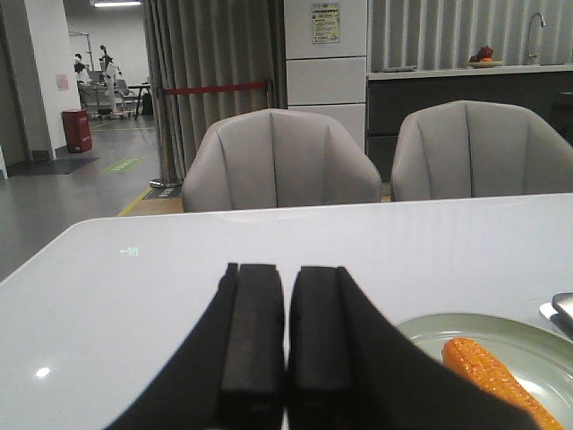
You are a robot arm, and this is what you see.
Input: distance camera the spot at pixel (247, 160)
Output: 1136 mm
Input: distance camera the spot at pixel (431, 397)
Output: 65 mm
Input: distance camera the spot at pixel (215, 304)
Output: 95 mm
